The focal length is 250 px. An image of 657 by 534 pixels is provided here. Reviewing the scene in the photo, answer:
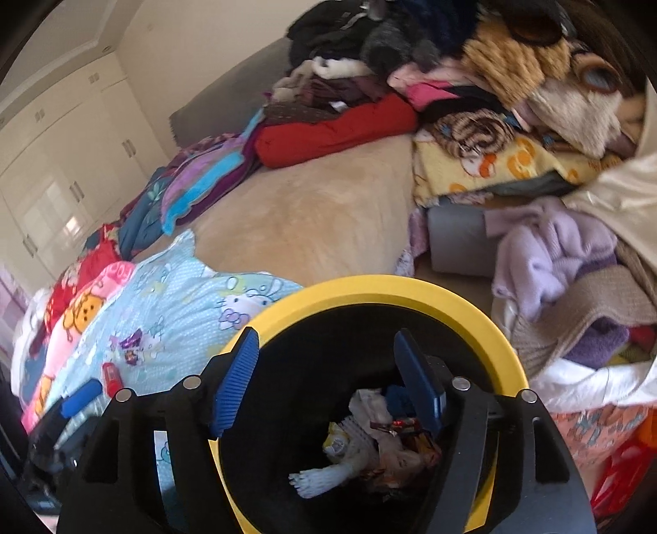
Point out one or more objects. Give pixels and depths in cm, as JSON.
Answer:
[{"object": "purple wrapper", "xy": [132, 344], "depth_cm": 32.7}]

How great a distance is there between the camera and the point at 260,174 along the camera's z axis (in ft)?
2.611

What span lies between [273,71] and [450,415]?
163.7 cm

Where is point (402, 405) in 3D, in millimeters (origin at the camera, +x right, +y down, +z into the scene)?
(103, 184, 297)

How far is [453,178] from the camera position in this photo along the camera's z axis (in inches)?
21.85

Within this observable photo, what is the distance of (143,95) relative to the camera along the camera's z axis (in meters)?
1.796

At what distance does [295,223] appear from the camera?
440 mm

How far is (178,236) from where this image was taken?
66.7 cm

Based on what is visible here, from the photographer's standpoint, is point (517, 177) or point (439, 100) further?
point (439, 100)

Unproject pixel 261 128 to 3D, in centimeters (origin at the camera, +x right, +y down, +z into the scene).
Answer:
(-22.7, -49.1, 75.9)

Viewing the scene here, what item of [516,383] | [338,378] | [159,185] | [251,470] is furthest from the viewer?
[159,185]

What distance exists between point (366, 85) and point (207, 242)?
2.177 feet

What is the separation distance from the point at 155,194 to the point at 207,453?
43.99 inches

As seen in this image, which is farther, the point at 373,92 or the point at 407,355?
the point at 373,92

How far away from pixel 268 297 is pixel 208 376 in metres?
0.265

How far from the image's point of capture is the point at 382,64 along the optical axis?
50.8cm

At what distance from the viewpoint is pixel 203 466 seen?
41mm

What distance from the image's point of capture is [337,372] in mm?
307
